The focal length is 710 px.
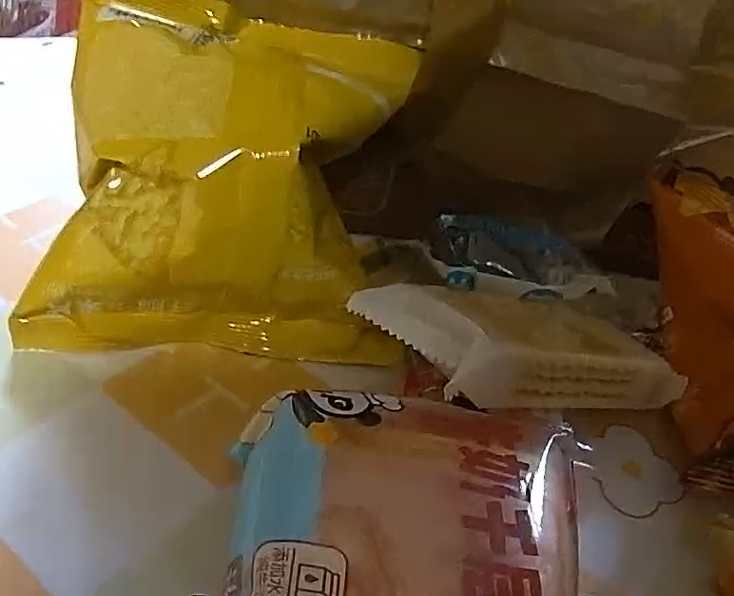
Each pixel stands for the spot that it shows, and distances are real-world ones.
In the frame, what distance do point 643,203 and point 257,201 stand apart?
17.9cm

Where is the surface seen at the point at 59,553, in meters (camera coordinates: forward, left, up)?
(0.142, 0.070, -0.054)

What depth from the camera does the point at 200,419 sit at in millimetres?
186

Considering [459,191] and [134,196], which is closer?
[134,196]

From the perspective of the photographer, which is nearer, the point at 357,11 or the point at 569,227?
the point at 357,11

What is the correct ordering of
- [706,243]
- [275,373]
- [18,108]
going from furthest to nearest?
[18,108] > [706,243] > [275,373]

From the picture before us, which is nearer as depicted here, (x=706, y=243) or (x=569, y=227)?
(x=706, y=243)

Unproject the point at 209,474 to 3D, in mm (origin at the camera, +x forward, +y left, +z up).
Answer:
(171, 40, -43)

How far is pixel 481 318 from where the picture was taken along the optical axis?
0.207 meters

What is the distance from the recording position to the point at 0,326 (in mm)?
194

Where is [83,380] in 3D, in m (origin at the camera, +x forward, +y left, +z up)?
(0.187, 0.079, -0.020)

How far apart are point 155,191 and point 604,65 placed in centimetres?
16.8

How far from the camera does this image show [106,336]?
20.2 centimetres

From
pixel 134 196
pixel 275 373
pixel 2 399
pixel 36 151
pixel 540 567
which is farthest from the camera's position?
pixel 36 151

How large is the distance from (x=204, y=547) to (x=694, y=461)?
6.45 inches

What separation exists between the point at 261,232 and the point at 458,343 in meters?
0.064

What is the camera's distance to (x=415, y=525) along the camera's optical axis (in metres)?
0.122

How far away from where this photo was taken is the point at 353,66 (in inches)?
8.58

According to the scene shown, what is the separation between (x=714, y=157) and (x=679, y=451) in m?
0.135

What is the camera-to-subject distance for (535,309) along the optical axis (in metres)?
0.231

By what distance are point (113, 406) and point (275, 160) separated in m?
0.082

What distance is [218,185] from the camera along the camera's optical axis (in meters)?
0.197

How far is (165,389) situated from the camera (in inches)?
7.56
